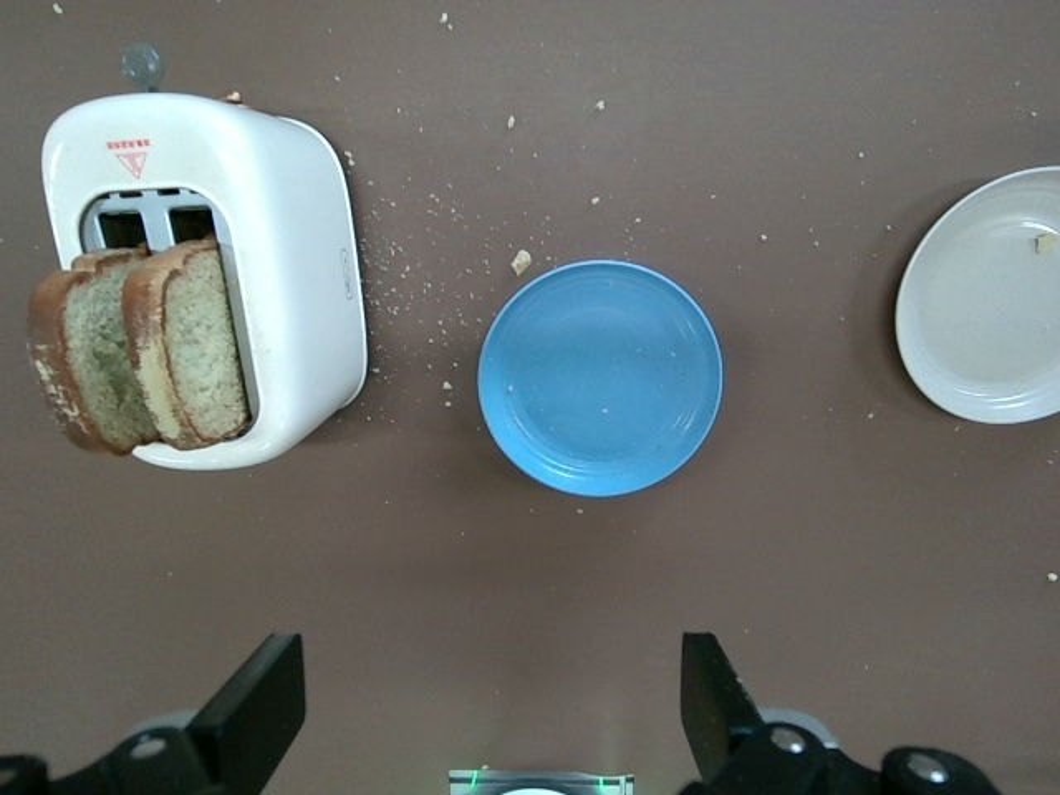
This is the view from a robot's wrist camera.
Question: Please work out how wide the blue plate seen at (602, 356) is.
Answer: 19.7 cm

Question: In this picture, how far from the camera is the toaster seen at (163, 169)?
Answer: 35.2 cm

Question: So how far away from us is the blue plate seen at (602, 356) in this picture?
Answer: 53.4 cm

